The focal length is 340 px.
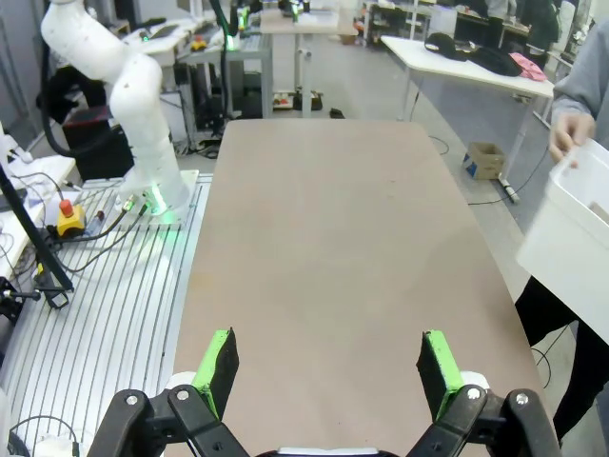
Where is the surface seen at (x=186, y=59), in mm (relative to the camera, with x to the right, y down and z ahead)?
(-787, -1232, 1984)

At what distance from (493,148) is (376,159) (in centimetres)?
206.5

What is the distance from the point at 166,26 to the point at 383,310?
322.6 cm

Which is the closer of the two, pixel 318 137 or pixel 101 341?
pixel 101 341

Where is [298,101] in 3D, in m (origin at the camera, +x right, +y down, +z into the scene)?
(-0.052, -1.336, 3.055)

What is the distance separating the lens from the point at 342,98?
3.430m

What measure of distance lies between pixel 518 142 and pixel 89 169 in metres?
3.120

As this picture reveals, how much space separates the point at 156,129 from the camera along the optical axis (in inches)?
28.41

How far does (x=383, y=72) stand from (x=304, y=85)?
94.89 inches

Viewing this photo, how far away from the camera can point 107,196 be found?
94.1cm

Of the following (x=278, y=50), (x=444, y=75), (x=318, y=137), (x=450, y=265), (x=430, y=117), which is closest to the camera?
(x=450, y=265)

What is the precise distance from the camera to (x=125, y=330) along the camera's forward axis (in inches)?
25.97

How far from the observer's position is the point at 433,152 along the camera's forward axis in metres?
0.890

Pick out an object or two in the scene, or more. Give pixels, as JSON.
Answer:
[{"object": "basket", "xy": [571, 248]}]

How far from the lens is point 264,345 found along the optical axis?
50.5cm

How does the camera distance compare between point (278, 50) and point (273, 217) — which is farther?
point (278, 50)

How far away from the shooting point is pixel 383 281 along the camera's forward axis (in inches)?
23.32

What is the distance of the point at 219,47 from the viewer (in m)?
2.010
